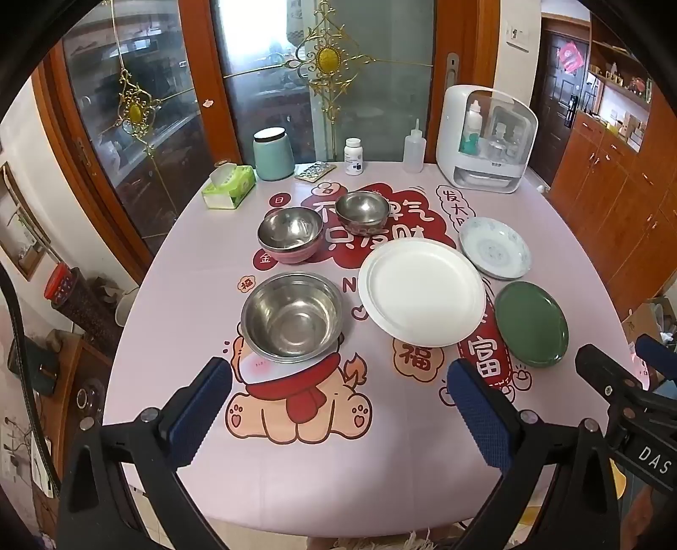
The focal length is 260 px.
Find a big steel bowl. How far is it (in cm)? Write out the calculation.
Position in the image: (292, 317)
Endpoints: (240, 322), (343, 312)
Size in the image = √((343 − 240)² + (322 − 312)²) = 103 px
Actual size ≈ 15.1 cm
Distance from the camera = focal length × actual size / size in the image = 260 × 15.1 / 103 = 38.1 cm
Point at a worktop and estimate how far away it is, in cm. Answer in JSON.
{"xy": [322, 478], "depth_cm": 27.0}
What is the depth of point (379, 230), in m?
0.514
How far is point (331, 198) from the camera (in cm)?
61.8
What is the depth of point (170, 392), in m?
0.338
